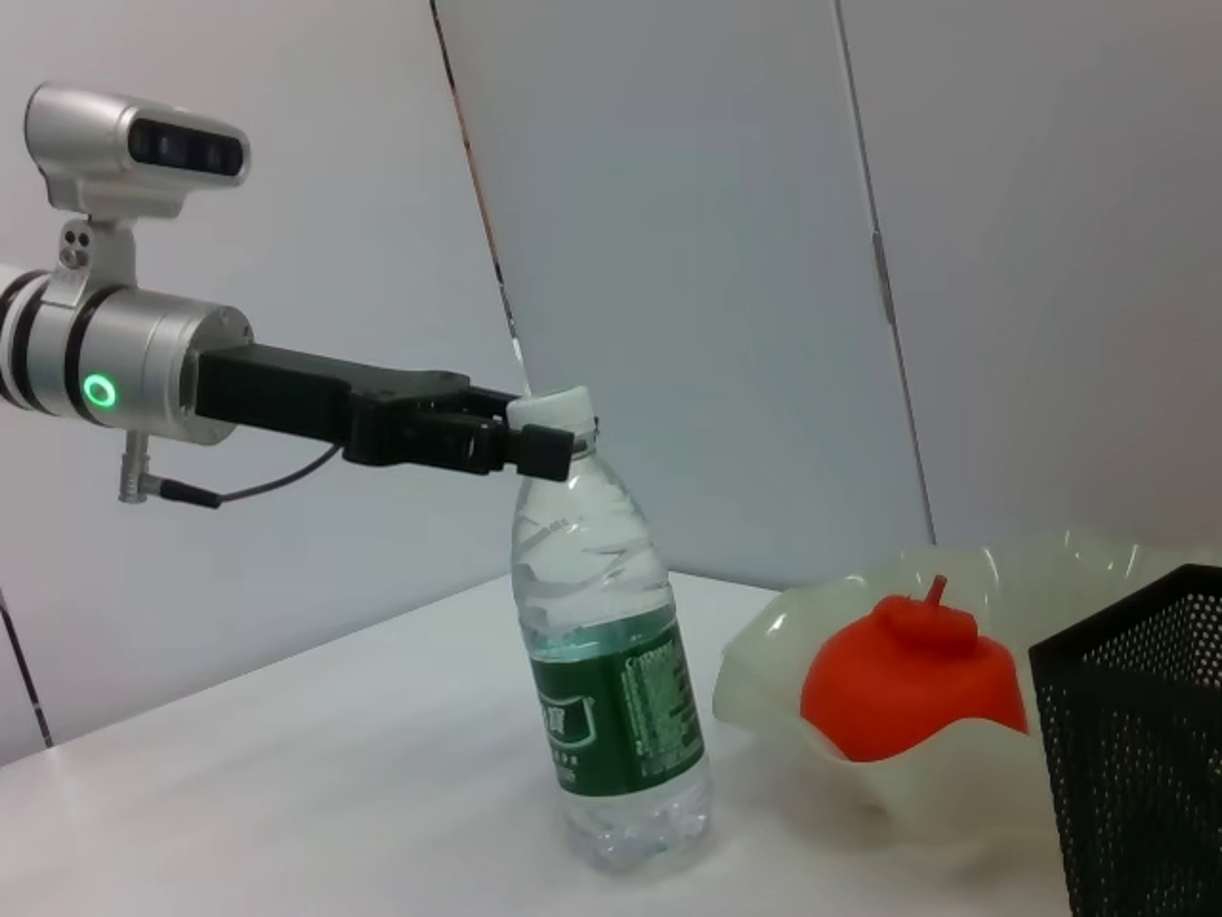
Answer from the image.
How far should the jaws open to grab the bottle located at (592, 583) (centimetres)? 5.8 cm
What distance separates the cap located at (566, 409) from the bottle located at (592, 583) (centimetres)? 6.5 cm
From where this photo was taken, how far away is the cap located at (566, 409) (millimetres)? 429 mm
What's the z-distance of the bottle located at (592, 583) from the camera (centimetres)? 42.3 cm
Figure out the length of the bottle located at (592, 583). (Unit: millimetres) 178 mm
